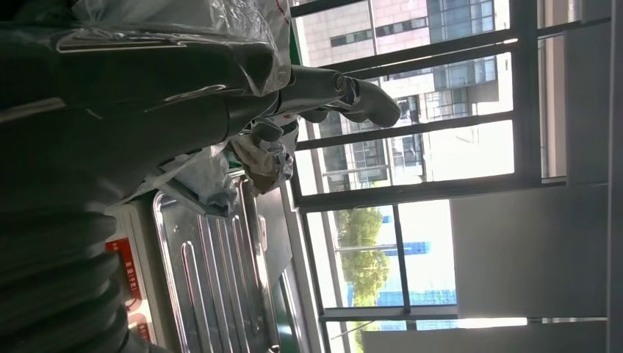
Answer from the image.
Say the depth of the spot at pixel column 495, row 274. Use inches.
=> approximately 92 in
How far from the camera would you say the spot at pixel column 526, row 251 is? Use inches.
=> approximately 88 in
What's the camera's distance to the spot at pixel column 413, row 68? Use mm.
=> approximately 2470 mm
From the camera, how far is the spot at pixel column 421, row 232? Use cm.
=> approximately 270 cm
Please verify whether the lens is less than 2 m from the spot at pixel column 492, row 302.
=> nope
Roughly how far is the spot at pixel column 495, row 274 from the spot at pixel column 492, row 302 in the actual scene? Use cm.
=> approximately 22 cm
